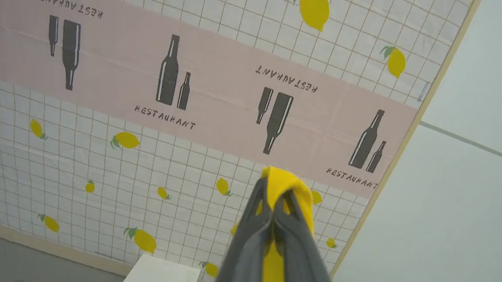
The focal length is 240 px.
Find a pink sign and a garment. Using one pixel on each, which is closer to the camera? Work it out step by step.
Pink sign: pixel (107, 55), depth ≈ 61.8 cm
Garment: pixel (283, 181), depth ≈ 9.7 cm
Compare the depths: 9.7 < 61.8
Closer: garment
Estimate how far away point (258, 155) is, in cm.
72.2
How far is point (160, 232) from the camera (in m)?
0.82
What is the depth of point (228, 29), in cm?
60.2
